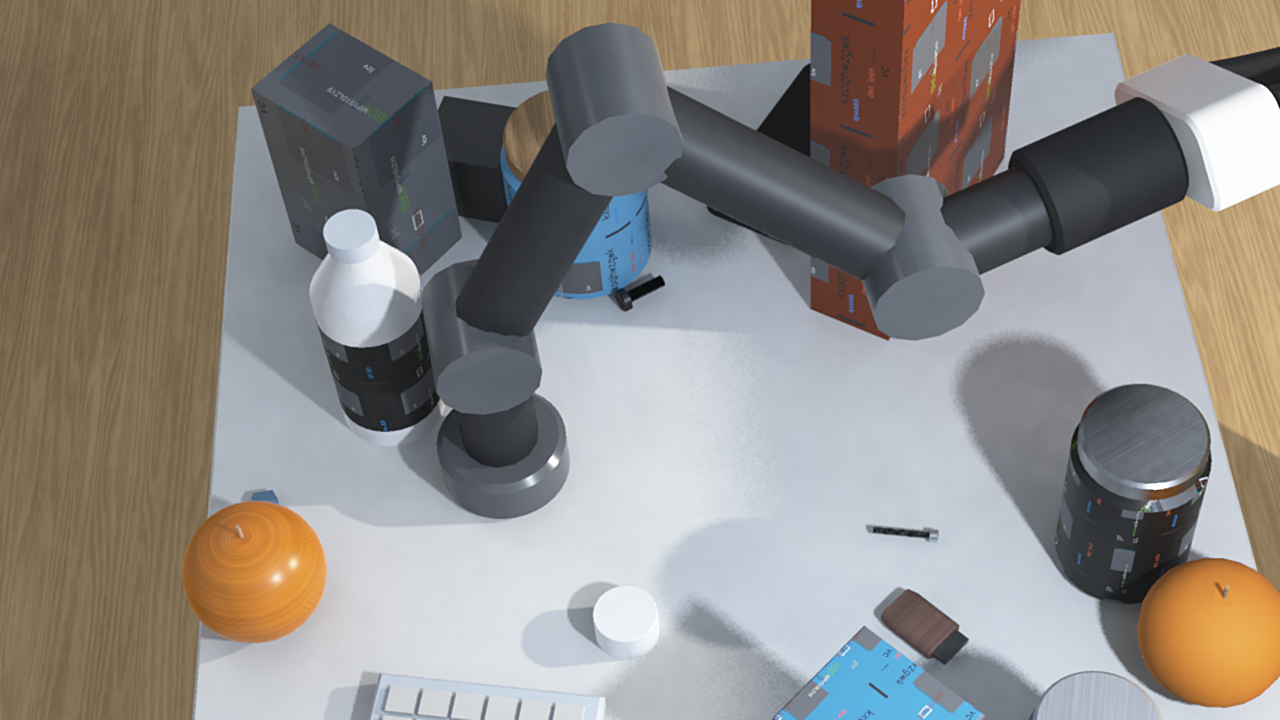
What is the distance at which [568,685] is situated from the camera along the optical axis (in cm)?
124.2

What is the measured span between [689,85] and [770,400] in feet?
0.911

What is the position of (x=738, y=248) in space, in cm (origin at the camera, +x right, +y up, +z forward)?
(6.5, 7.3, 142.9)

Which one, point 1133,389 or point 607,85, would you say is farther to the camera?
point 1133,389

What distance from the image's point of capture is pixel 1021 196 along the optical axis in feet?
3.727

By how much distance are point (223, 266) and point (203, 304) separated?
0.176 feet

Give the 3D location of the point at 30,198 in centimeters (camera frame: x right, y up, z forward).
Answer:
(-67.6, 17.9, 241.6)

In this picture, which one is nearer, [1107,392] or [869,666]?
[869,666]

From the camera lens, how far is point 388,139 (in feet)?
4.345

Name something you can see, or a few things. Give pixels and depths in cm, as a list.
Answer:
- box (358, 146): 130.3 cm
- cylinder (626, 622): 124.0 cm

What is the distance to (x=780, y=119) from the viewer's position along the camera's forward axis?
1485 mm

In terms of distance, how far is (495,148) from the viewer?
142.0 centimetres

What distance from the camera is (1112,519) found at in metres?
1.182

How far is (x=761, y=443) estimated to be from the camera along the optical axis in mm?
1335

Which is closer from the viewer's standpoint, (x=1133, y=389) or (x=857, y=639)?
(x=857, y=639)

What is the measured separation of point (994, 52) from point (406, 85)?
0.361 m

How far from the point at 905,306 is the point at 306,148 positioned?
416 millimetres

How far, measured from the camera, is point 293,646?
1.269 m
